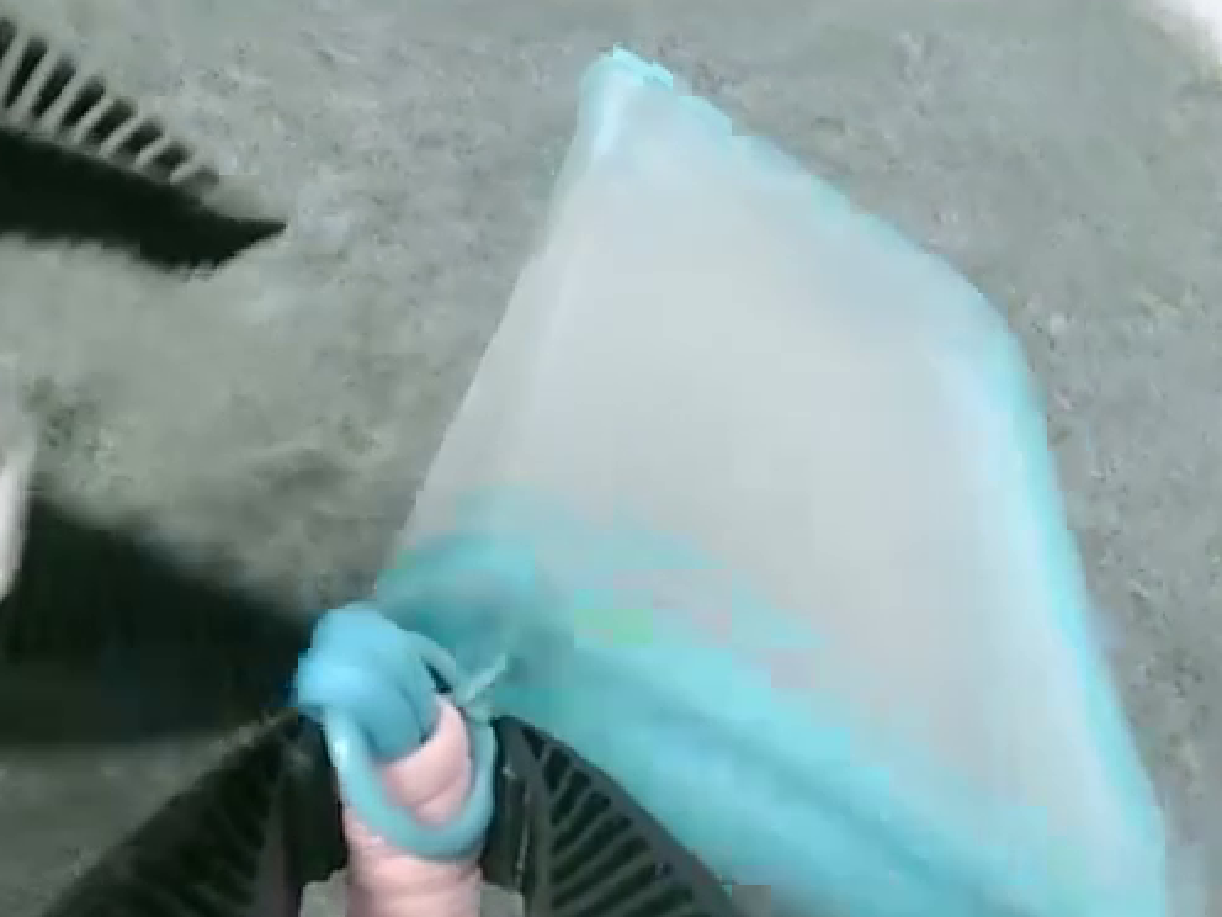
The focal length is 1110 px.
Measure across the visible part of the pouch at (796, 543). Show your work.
Real size ≈ 20.0 cm
Edges: (494, 336), (1154, 789)
Size in the image = sqrt((1154 - 494)^2 + (789 - 336)^2) = 801 px
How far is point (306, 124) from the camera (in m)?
0.282
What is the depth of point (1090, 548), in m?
0.309
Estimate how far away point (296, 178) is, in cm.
27.6
